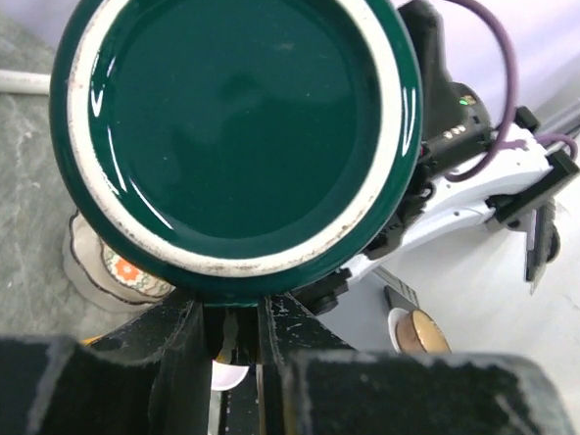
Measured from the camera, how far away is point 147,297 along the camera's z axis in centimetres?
42.3

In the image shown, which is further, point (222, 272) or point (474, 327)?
point (474, 327)

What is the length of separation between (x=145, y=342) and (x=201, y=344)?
0.021 metres

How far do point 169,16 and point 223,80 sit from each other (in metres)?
0.018

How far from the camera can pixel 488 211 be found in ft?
1.645

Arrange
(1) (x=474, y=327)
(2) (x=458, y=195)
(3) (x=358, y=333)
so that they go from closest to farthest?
(2) (x=458, y=195) < (3) (x=358, y=333) < (1) (x=474, y=327)

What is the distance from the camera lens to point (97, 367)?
4.0 cm

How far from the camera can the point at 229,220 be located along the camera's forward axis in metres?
0.093

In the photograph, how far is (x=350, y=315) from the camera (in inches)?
31.45

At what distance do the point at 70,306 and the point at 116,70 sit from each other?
1.234 feet

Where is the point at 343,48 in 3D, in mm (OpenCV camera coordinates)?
(11, -36, 92)

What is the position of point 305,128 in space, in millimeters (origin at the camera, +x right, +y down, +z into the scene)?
(3, -19, 92)

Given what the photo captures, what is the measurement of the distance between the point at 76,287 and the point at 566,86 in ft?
2.687

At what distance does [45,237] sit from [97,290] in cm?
8.5

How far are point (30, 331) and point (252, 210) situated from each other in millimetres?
360

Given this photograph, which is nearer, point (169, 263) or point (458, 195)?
point (169, 263)

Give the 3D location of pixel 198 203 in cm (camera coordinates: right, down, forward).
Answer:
(-2.0, -0.3, 9.3)

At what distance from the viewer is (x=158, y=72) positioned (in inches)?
3.50

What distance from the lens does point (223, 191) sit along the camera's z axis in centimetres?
9.3

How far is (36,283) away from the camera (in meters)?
0.384

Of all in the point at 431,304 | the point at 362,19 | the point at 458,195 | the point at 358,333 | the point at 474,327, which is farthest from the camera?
the point at 474,327

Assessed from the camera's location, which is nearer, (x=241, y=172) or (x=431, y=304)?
(x=241, y=172)

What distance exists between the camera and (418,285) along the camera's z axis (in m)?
1.158
